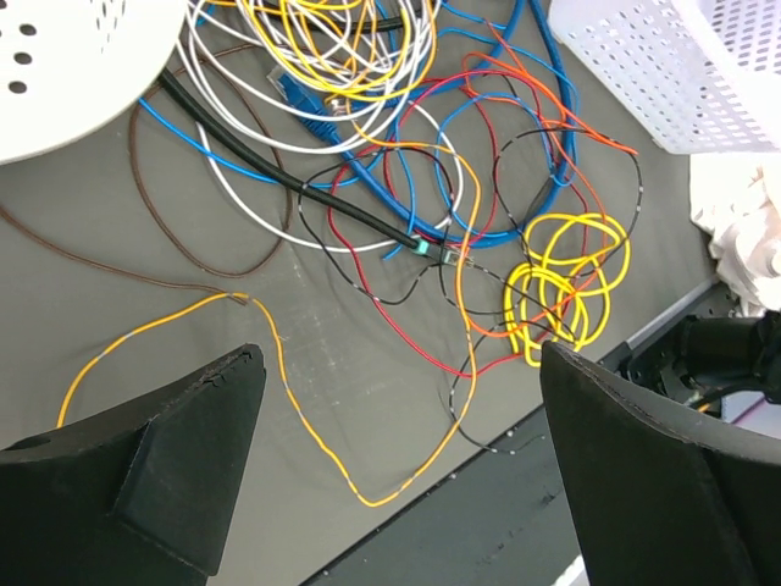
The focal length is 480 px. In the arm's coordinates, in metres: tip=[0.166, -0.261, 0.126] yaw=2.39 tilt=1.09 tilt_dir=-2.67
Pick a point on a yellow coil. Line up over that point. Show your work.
Yellow coil: pixel (555, 287)
Where the gripper would land: (280, 353)
Error right in the image ≈ 0.209 m
Error up in the image ≈ 0.047 m
Image right, in the arm's axes = (cos(yaw), sin(yaw)) = (cos(2.39), sin(2.39)) = (-0.731, 0.683)
Image up, in the arm's axes = (-sin(yaw), cos(yaw)) = (-0.683, -0.731)
Move = error right · image right + error up · image up = 0.209 · (-0.731, 0.683) + 0.047 · (-0.683, -0.731) = (-0.185, 0.108) m
New position = tip + move = (0.166, -0.261) + (-0.185, 0.108) = (-0.019, -0.153) m
Length of the move = √((-0.185)² + 0.108²) = 0.214 m
Lined up already (within 0.02 m)? 0.214 ≥ 0.02, so no
